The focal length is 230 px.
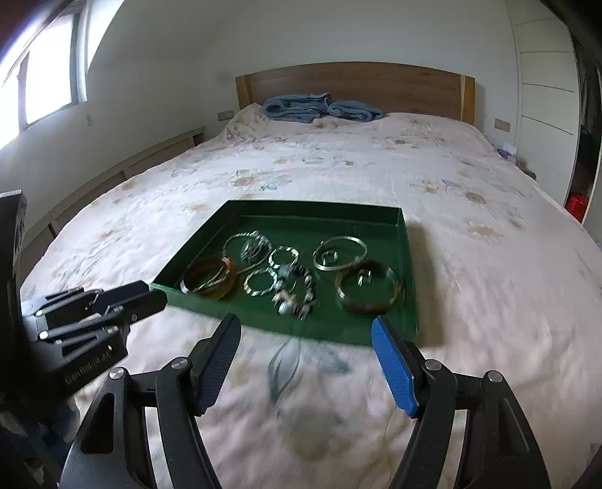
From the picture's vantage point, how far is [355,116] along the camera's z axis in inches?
47.52

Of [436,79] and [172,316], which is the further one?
[436,79]

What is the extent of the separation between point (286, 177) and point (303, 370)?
0.472 metres

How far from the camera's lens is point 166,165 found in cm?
88.4

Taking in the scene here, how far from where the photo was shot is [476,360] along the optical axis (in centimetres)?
16.2

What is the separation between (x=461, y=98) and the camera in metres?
1.115

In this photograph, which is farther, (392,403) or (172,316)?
(172,316)

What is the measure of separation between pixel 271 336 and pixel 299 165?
21.20 inches

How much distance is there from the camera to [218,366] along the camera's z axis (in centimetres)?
8.5

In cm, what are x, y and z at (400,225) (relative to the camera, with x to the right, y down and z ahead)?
(13.8, -4.6, 32.1)

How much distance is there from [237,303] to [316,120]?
132.7cm

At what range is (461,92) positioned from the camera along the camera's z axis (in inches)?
42.74

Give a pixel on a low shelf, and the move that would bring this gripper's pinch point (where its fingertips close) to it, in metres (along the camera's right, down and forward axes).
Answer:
[150, 158], offset (-1.168, -0.768, 1.207)

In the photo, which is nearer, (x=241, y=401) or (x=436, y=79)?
(x=241, y=401)

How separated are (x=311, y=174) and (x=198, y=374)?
55.1 centimetres

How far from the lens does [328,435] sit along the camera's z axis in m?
0.140

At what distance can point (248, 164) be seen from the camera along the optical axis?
707mm

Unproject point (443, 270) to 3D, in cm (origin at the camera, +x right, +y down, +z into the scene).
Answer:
(17.5, 1.8, 26.0)
